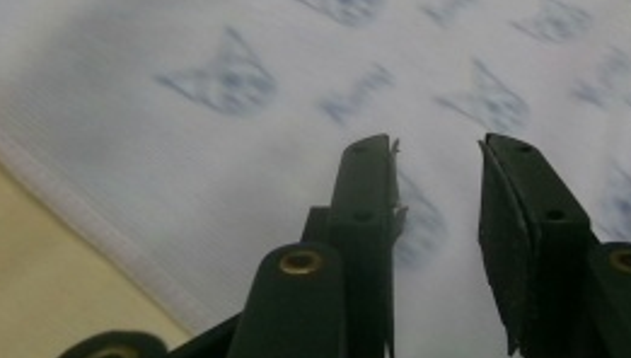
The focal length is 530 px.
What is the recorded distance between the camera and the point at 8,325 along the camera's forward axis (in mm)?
121

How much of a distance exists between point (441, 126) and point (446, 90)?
1.5cm

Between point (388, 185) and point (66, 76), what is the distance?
0.104 metres

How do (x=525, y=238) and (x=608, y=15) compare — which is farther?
(x=608, y=15)

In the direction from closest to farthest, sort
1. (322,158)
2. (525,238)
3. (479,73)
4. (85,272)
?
(525,238)
(85,272)
(322,158)
(479,73)

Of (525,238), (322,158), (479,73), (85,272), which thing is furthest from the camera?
(479,73)

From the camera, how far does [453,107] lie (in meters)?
0.163

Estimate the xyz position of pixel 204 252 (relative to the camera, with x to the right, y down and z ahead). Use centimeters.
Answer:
(-2.6, 1.8, 13.3)

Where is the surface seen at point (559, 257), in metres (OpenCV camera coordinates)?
(0.035, 0.011, 0.071)

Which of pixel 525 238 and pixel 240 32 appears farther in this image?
pixel 240 32

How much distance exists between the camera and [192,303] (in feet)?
0.417

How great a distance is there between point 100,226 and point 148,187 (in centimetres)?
1.4

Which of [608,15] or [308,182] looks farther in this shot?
[608,15]

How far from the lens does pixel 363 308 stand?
78 millimetres

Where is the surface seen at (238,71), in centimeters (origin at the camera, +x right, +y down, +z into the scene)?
(-2.2, -3.2, 15.8)

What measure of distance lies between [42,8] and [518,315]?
15.3cm

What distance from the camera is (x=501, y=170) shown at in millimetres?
88

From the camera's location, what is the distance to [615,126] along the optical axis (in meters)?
0.169

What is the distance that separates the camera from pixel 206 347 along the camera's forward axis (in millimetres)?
71

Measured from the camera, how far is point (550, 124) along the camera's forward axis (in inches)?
6.51

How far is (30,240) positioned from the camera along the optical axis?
0.425ft

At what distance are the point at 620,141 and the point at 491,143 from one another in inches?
3.88

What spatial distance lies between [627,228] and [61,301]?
15.2 centimetres
